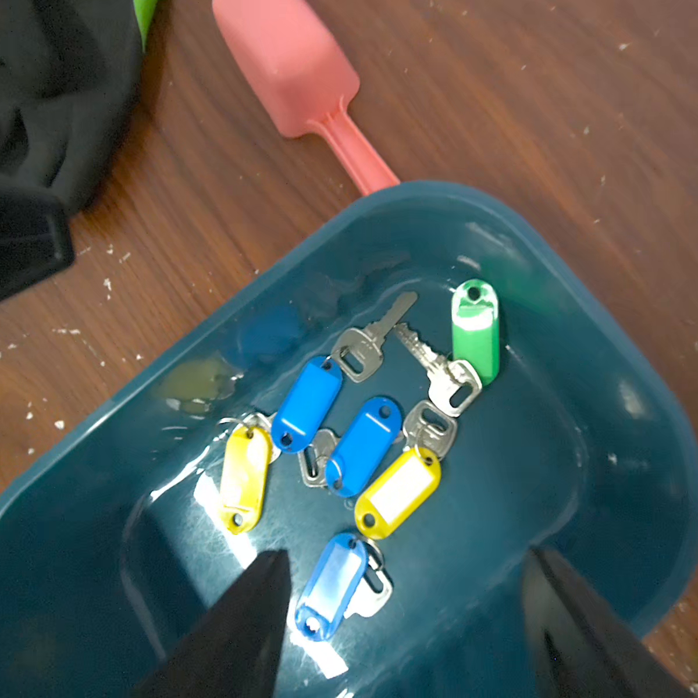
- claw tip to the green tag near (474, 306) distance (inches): 5
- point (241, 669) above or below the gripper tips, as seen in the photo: below
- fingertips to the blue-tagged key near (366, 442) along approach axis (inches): 4
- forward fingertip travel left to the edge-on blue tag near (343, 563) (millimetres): 63
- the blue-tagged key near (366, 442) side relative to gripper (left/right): left
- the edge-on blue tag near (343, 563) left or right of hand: left
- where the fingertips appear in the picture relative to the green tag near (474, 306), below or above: below
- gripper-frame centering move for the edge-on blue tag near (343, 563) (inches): left: 1, down: 3
